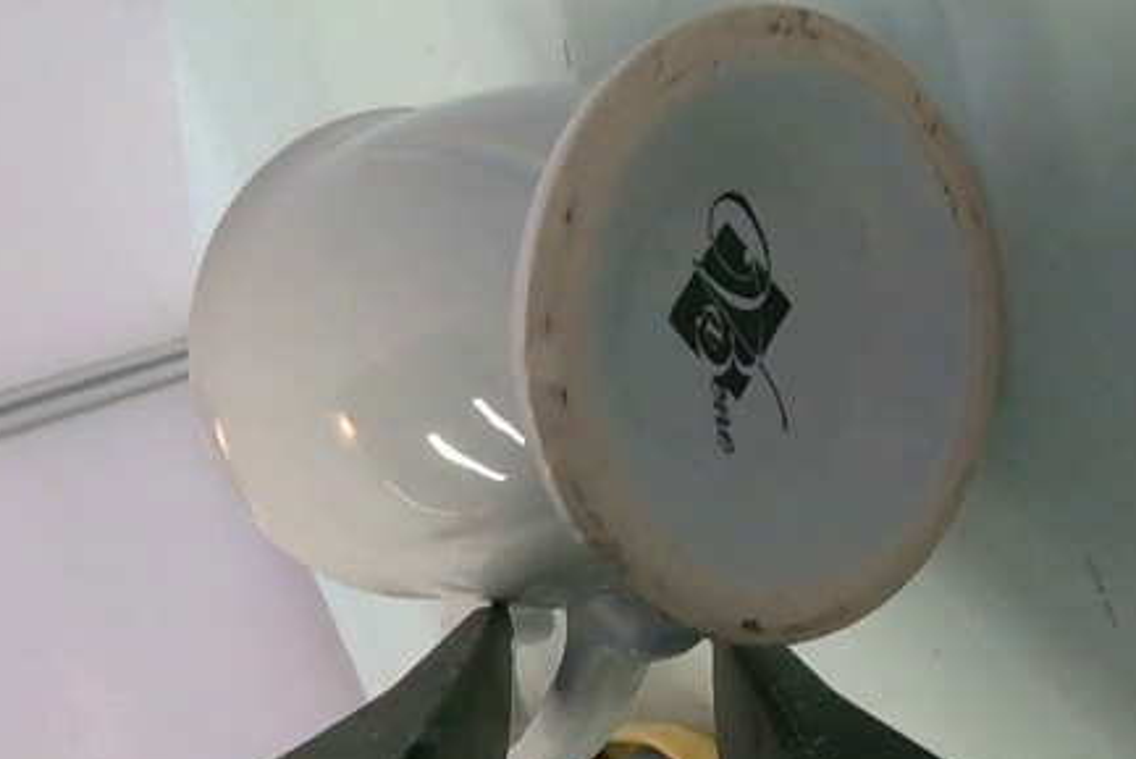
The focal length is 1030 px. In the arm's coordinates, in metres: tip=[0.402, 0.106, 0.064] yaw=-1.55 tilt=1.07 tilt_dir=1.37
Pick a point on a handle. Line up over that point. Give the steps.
Handle: pixel (612, 644)
Spot straight below the gripper: (612, 624)
Error right in the picture ≈ 0.005 m
Error up in the picture ≈ 0.002 m
Picture right, in the arm's axes = (cos(yaw), sin(yaw)) = (cos(-1.55), sin(-1.55)) = (0.021, -1.000)
Picture up, in the arm's axes = (-sin(yaw), cos(yaw)) = (1.000, 0.021)
Move = error right * picture right + error up * picture up = 0.005 * (0.021, -1.000) + 0.002 * (1.000, 0.021) = (0.002, -0.005) m
New position = tip + move = (0.402, 0.106) + (0.002, -0.005) = (0.404, 0.101) m
Length of the move = sqrt(0.002^2 + (-0.005)^2) = 0.005 m
Already lined up (within 0.02 m)? 0.005 < 0.02, so yes
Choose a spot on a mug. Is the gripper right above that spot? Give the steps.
Mug: pixel (628, 355)
Spot straight below the gripper: (612, 624)
Error right in the picture ≈ 0.017 m
Error up in the picture ≈ 0.057 m
Picture right, in the arm's axes = (cos(yaw), sin(yaw)) = (cos(-1.55), sin(-1.55)) = (0.021, -1.000)
Picture up, in the arm's axes = (-sin(yaw), cos(yaw)) = (1.000, 0.021)
Move = error right * picture right + error up * picture up = 0.017 * (0.021, -1.000) + 0.057 * (1.000, 0.021) = (0.057, -0.016) m
New position = tip + move = (0.402, 0.106) + (0.057, -0.016) = (0.459, 0.090) m
Length of the move = sqrt(0.057^2 + (-0.016)^2) = 0.059 m
Lined up (within 0.02 m)? 0.059 >= 0.02, so no
